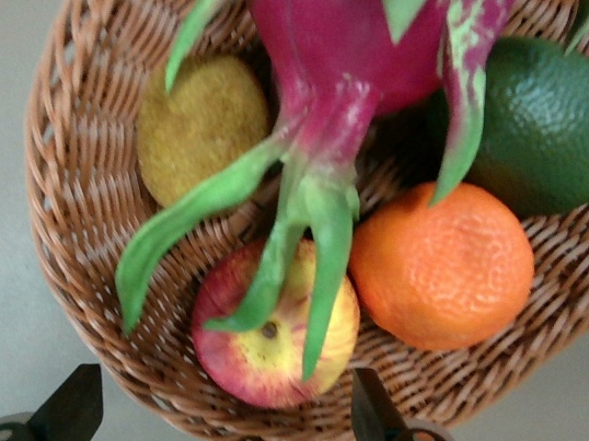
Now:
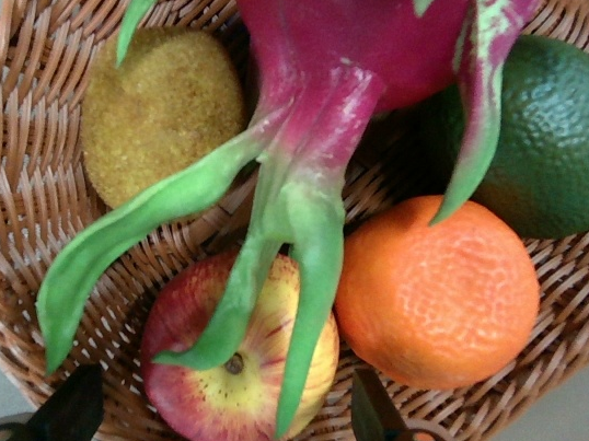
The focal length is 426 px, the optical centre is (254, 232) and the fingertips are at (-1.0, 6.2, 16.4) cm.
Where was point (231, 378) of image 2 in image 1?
[267, 343]
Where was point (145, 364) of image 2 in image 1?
[196, 333]
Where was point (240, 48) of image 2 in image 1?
[263, 64]
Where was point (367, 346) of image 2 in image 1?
[382, 312]
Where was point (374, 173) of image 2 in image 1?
[389, 165]
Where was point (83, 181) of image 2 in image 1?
[138, 185]
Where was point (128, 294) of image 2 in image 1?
[178, 281]
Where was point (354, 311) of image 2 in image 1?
[370, 283]
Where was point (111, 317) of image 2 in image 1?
[165, 300]
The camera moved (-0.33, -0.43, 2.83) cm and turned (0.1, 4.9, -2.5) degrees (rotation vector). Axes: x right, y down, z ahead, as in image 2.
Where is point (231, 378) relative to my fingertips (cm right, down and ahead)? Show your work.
Match in image 1: (267, 343)
Lens distortion: small
Without the rotation = (267, 343) rotated by (-0.1, -4.9, 2.5) degrees = (226, 344)
Shift in y = 344 - 378 = -34 px
Pixels from centre = 344 - 232 = 112 px
Depth = (focal length * move down - pixels from centre * move ahead) / shift = (426 * (-0.43) - 112 * 2.83) / (-34) = (-183.18 - 316.96) / (-34) = -500.14 / (-34) = 14.7 cm
Right of the camera = (x - centre x) * depth / focal length = (231 - 254) * 14.7 / 426 = -0.8 cm
Down from the camera = (y - centre y) * depth / focal length = (378 - 232) * 14.7 / 426 = 5.0 cm
Offset = (right, down, depth) - fingertips = (-0.8, 5.0, 14.7) - (-1.0, 6.2, 16.4) = (0.2, -1.2, -1.7) cm
Between the fingers? maybe
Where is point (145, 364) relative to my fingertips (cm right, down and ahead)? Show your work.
Match in image 1: (196, 333)
Lens distortion: small
Without the rotation = (196, 333) rotated by (-0.1, -4.9, 2.5) degrees = (154, 332)
Shift in y = 332 - 364 = -32 px
Pixels from centre = 332 - 232 = 100 px
Depth = (focal length * move down - pixels from centre * move ahead) / shift = (426 * (-0.43) - 100 * 2.83) / (-32) = (-183.18 - 283) / (-32) = -466.18 / (-32) = 14.6 cm
Right of the camera = (x - centre x) * depth / focal length = (145 - 254) * 14.6 / 426 = -3.7 cm
Down from the camera = (y - centre y) * depth / focal length = (364 - 232) * 14.6 / 426 = 4.5 cm
Offset = (right, down, depth) - fingertips = (-3.7, 4.5, 14.6) - (-1.0, 6.2, 16.4) = (-2.7, -1.7, -1.8) cm
Between the fingers? no
